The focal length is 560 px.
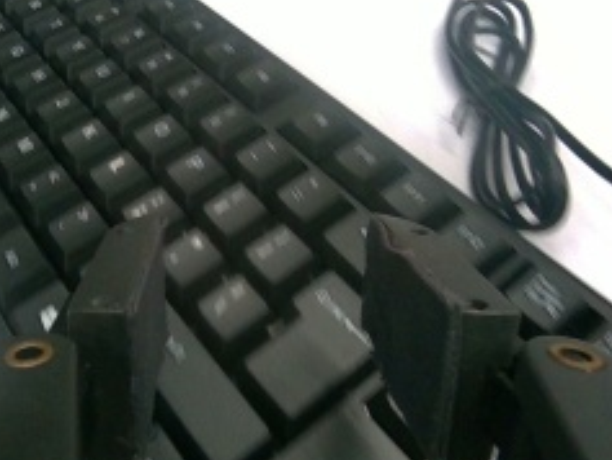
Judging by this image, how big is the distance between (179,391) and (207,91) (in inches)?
4.01

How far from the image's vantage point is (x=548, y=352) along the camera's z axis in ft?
0.242

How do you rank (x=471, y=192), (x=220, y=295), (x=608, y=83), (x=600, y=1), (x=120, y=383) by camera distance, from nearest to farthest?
(x=120, y=383), (x=220, y=295), (x=471, y=192), (x=608, y=83), (x=600, y=1)

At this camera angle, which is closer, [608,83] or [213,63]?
[213,63]

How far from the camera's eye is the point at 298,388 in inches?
5.04

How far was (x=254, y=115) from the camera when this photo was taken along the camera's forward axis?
0.184 meters

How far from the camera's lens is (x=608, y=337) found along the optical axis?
141 millimetres

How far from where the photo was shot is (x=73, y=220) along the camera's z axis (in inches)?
6.01

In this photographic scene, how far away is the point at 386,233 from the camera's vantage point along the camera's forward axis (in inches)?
3.92

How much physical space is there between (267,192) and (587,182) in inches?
4.22

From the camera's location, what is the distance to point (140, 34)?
20.2 cm

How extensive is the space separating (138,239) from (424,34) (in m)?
0.188

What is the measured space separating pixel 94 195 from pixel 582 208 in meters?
0.153

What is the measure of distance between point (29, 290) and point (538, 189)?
14.5 cm

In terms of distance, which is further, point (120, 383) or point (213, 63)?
point (213, 63)

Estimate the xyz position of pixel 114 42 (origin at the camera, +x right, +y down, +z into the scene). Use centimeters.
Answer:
(-7.0, -6.9, 19.8)

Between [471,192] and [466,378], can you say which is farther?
[471,192]

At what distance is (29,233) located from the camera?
0.158 m

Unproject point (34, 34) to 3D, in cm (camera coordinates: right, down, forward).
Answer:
(-10.4, -7.6, 20.2)

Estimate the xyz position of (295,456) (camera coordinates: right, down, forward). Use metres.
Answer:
(-0.003, 0.049, 0.123)

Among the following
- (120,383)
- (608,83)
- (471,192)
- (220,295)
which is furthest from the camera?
(608,83)

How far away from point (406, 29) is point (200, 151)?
121mm

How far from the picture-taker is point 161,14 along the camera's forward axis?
210 millimetres
